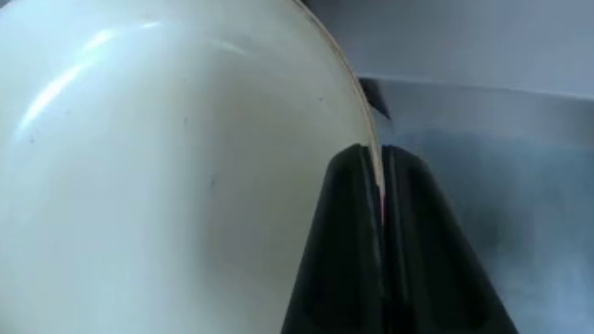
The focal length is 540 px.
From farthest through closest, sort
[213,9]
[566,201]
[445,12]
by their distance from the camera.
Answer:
[566,201], [445,12], [213,9]

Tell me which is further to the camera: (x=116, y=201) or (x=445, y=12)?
(x=445, y=12)

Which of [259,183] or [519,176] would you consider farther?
[519,176]

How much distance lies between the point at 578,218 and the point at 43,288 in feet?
2.720

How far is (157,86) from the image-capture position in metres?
0.183

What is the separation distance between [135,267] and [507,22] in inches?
18.88

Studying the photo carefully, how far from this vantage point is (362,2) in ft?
1.948

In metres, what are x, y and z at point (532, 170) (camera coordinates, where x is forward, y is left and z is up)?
(0.852, -0.385, -0.006)

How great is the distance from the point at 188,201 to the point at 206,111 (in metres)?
0.030

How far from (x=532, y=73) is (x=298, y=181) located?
438 millimetres

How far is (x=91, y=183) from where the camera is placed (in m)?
0.187

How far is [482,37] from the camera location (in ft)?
1.791

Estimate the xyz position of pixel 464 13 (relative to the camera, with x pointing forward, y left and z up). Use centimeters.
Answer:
(55.5, -17.6, 16.0)

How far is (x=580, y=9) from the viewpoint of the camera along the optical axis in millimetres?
507

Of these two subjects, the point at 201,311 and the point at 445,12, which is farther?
the point at 445,12

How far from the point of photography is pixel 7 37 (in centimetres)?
17.9

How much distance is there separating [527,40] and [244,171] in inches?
17.72

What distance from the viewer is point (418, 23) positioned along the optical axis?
22.64 inches

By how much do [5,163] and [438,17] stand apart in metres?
0.478

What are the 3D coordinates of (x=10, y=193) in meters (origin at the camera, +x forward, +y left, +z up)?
(0.189, 0.096, -0.009)

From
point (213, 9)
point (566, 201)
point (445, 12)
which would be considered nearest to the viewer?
point (213, 9)

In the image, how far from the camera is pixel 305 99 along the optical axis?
16.2cm

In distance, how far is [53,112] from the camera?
19.1 cm
